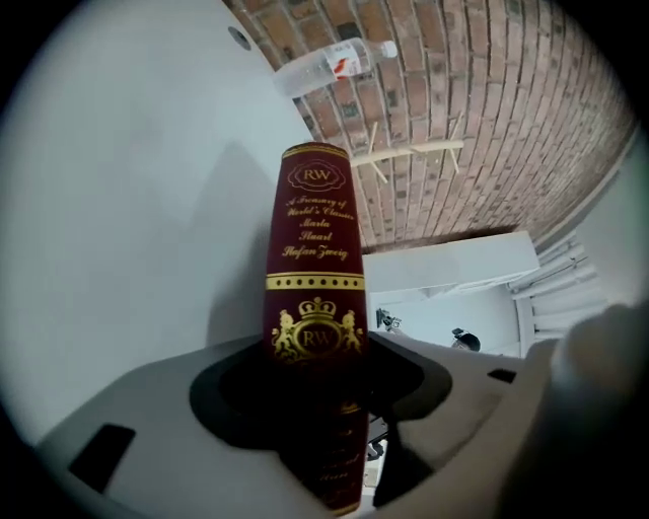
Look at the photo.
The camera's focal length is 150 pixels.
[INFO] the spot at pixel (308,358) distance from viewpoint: 7 cm
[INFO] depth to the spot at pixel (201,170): 9 cm
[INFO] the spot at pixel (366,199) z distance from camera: 59 cm
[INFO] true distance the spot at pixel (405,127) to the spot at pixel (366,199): 30 cm
